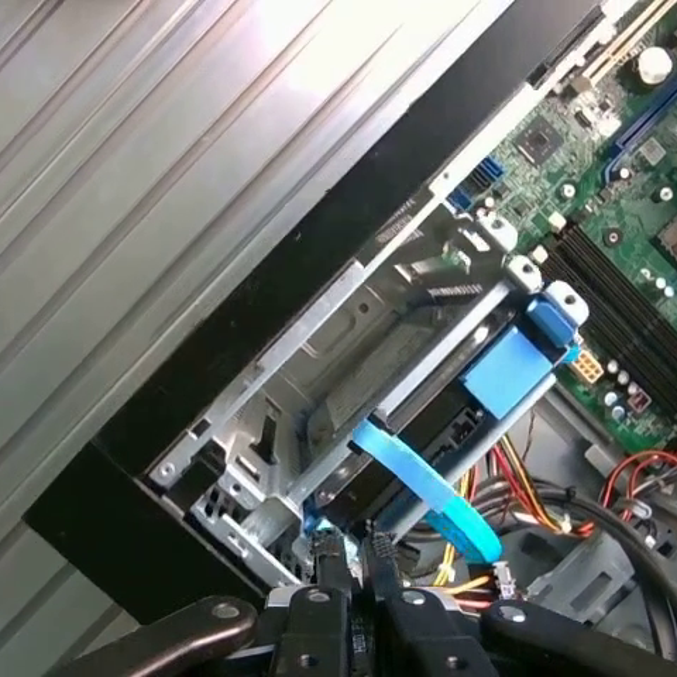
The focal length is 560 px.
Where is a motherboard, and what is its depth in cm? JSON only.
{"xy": [625, 182], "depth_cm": 32.5}
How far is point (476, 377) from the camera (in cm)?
19.0
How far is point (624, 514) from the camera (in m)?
0.319
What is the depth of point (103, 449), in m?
0.171
